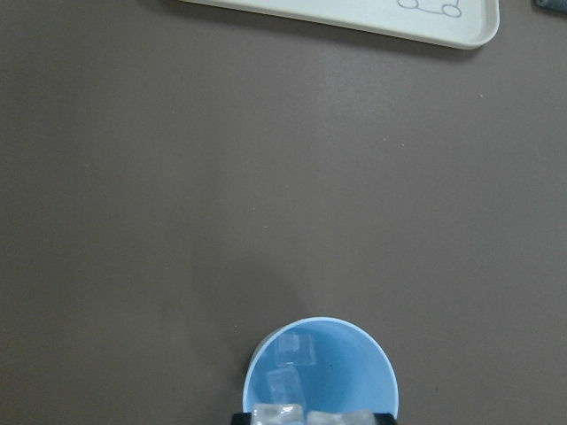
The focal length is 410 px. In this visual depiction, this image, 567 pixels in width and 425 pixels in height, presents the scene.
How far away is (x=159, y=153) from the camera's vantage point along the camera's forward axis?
291mm

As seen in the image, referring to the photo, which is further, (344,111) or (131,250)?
(344,111)

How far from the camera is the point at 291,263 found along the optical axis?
292 millimetres

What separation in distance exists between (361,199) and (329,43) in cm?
13.0

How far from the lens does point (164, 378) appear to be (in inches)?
10.34

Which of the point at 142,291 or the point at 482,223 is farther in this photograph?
the point at 482,223

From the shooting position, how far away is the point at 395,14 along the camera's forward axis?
346 millimetres

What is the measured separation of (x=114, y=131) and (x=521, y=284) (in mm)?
324

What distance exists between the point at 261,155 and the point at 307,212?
0.177 feet

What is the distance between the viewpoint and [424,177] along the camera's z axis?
0.323 m

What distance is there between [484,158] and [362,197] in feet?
0.367

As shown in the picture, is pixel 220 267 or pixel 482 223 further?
pixel 482 223

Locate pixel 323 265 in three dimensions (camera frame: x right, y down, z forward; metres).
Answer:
(0.029, 0.036, 0.295)

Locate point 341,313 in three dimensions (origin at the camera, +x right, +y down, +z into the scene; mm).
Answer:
(41, 70, 291)

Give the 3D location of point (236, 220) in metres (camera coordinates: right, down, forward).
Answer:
(-0.033, 0.004, 0.291)

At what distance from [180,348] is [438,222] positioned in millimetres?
209

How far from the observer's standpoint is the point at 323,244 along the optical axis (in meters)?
0.298

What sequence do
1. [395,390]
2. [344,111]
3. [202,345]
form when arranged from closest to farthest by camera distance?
[395,390], [202,345], [344,111]

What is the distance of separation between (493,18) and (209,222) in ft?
0.997

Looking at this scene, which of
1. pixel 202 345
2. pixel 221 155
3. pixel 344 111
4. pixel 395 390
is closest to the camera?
pixel 395 390

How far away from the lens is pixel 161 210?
28.3cm

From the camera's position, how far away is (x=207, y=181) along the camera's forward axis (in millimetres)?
293

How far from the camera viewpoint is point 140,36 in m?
0.306
